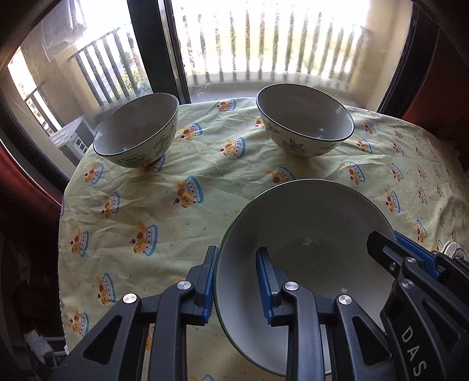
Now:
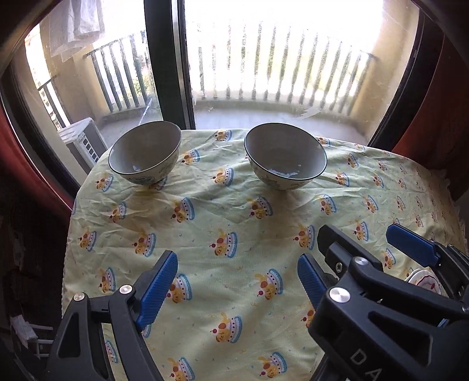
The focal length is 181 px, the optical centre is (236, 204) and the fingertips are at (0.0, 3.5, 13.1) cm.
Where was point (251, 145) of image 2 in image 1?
[266, 107]
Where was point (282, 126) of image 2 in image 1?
[296, 87]
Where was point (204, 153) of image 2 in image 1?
[206, 125]
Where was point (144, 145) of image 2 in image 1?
[135, 123]
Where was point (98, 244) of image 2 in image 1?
[91, 247]
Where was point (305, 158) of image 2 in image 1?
[327, 121]
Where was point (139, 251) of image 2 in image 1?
[138, 249]
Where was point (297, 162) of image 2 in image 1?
[318, 126]
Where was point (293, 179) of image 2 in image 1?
[325, 140]
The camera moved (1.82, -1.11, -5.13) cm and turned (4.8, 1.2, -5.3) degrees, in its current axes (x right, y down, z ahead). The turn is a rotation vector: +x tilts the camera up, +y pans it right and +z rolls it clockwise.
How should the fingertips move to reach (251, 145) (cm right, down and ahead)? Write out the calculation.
In image 1: (266, 107)
Lens distortion: too large to triangulate
Depth by eye ≈ 26.1 cm
Right of the camera ≈ 2.3 cm
Down from the camera ≈ -8.8 cm
From the fingertips = (right, down, depth) − fingertips = (2.3, -8.8, 26.1) − (0.0, 3.5, 13.1) = (2.3, -12.3, 13.0) cm
Between the fingers? no
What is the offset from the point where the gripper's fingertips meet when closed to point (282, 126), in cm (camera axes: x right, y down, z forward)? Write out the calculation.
In image 1: (296, 87)
Lens distortion: too large to triangulate
Depth by eye ≈ 28.0 cm
Right of the camera ≈ 7.9 cm
Down from the camera ≈ -13.3 cm
From the fingertips = (right, down, depth) − fingertips = (7.9, -13.3, 28.0) − (0.0, 3.5, 13.1) = (7.9, -16.8, 14.9) cm
Between the fingers? no
